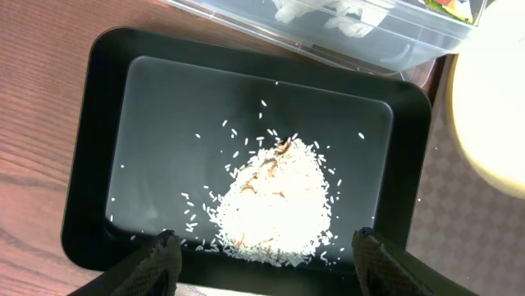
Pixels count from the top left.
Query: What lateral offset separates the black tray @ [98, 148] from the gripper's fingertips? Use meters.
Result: left by 0.137 meters
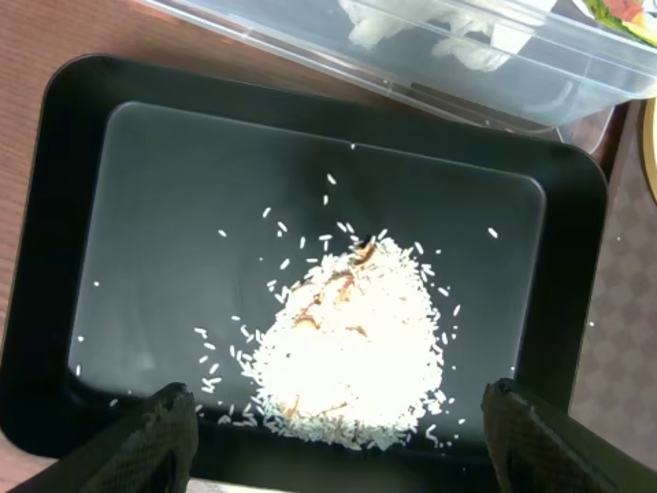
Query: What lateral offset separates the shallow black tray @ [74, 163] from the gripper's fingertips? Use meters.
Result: left by 0.131 meters
